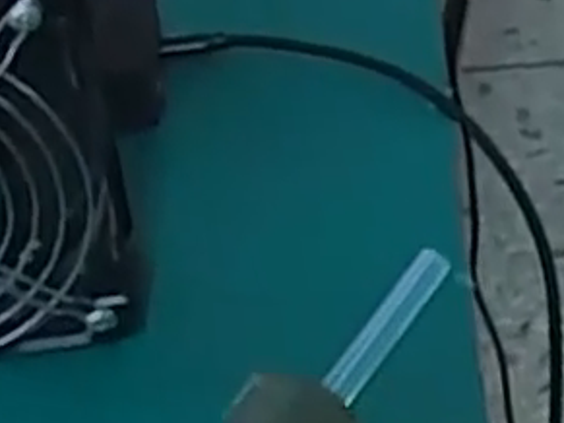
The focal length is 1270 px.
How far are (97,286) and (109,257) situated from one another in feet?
0.040

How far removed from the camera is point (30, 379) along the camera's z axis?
0.424 m

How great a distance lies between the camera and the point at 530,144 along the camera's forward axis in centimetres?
161.6

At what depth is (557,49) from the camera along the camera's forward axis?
1755mm

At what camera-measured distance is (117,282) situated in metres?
0.429

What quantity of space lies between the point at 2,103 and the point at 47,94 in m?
0.013

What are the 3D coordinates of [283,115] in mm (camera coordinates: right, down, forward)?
(1, -46, 609)

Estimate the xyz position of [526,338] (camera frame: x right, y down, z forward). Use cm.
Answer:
(26.5, 13.8, 141.0)

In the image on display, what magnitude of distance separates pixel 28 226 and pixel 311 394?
0.498 feet

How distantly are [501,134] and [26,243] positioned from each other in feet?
4.288

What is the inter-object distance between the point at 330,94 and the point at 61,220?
0.734 feet

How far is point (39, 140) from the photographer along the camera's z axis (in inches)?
14.93

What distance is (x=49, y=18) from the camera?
1.159 ft

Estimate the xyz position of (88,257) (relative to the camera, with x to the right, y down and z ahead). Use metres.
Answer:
(-0.064, 0.015, 0.417)

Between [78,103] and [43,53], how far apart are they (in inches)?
0.86

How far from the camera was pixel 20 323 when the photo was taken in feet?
1.390

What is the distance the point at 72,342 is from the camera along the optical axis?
0.434m

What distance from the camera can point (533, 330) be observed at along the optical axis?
54.89 inches
